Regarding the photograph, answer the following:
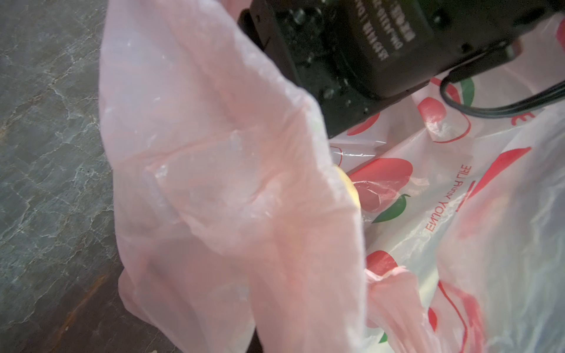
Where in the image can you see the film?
(232, 189)

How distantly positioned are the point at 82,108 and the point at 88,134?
30 mm

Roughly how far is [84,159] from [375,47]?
0.843 ft

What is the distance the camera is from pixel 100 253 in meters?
0.18

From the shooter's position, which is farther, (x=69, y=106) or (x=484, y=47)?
(x=69, y=106)

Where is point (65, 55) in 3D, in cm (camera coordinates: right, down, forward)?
(-23.2, -12.1, 21.4)

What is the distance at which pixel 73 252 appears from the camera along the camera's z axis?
176mm

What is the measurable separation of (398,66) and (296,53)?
0.117ft

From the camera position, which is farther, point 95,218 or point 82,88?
point 82,88

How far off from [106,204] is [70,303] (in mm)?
80

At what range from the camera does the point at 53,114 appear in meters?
0.20

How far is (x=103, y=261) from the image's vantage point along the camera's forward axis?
0.577ft

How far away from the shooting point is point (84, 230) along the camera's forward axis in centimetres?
18.0

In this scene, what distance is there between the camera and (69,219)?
0.593 feet

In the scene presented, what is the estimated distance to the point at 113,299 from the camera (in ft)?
0.56

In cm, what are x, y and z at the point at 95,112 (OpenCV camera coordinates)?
(-18.9, -5.9, 20.3)

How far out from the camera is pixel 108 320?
0.17 metres
